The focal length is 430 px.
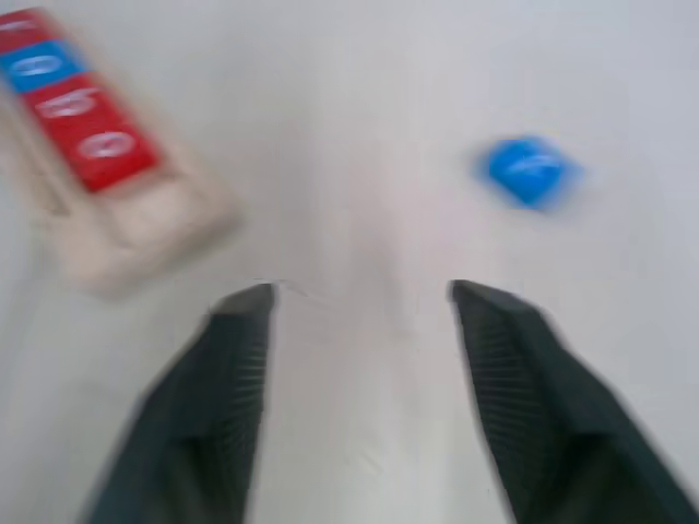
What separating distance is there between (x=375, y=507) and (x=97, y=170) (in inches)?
6.28

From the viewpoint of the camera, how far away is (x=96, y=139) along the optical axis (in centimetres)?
17.7

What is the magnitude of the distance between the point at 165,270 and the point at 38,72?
115mm

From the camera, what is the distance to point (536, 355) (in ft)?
0.22

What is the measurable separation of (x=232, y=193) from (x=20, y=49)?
0.410ft

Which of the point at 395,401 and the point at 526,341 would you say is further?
the point at 395,401

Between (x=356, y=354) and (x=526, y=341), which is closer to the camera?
(x=526, y=341)

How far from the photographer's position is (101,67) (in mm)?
215

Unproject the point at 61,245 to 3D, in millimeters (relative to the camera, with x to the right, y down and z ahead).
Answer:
(-110, -7, 167)

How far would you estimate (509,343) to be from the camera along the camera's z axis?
0.07 m

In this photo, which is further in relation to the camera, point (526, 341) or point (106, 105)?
point (106, 105)

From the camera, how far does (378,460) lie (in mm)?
136

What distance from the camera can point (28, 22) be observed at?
209 millimetres

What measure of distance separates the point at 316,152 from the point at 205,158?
0.164ft

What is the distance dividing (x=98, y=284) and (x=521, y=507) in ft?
0.51

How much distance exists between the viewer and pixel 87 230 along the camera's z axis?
170 millimetres

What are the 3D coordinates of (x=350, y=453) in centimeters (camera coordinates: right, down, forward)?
(0.2, 6.1, 13.6)

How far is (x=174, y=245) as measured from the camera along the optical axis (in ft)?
0.56

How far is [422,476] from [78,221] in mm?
159

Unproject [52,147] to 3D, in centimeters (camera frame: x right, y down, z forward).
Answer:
(-12.3, -4.8, 18.0)

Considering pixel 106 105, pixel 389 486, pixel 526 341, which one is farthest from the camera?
pixel 106 105

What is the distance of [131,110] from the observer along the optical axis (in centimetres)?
19.8

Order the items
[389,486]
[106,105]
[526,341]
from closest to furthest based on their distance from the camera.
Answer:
[526,341], [389,486], [106,105]
